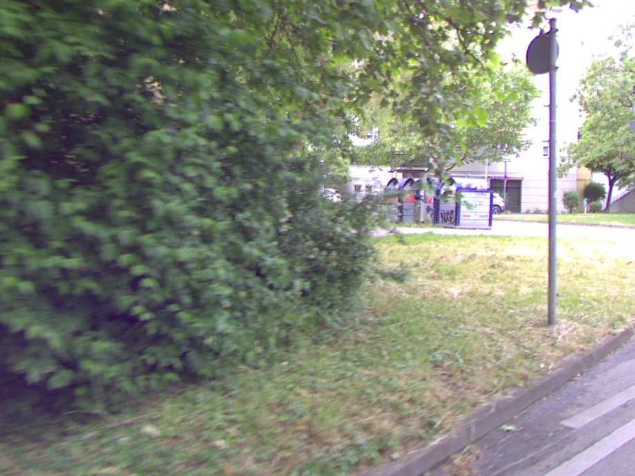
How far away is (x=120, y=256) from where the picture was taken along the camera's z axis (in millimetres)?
3111

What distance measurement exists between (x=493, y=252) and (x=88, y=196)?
11586mm

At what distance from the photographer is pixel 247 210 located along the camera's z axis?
16.1 feet

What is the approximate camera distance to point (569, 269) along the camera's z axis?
11.7 metres

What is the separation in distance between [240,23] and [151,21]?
459mm

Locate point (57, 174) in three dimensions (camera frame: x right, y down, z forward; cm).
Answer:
(-143, -33, 359)

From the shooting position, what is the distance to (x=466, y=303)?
8.15 metres

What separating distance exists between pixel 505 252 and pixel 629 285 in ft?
14.8

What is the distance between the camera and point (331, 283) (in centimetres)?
635

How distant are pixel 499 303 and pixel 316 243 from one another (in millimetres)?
2777

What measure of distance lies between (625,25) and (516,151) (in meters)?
19.0

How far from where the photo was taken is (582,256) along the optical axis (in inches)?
543

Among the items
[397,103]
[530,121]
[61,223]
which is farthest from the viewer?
[530,121]

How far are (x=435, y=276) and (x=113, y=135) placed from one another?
7.50 m

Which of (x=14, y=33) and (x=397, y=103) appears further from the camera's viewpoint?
(x=397, y=103)

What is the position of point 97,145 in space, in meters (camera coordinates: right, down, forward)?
(-1.12, -0.45, 3.35)

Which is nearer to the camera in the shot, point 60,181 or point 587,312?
point 60,181

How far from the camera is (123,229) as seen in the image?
3262mm

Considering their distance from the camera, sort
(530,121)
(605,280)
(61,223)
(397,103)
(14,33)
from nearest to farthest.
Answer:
1. (14,33)
2. (61,223)
3. (397,103)
4. (605,280)
5. (530,121)

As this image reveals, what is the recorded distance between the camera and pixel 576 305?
826 centimetres

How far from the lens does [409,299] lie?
26.7 feet

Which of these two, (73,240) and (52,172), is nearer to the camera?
(73,240)

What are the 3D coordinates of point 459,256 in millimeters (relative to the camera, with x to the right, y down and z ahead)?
(2616, 318, 13439)
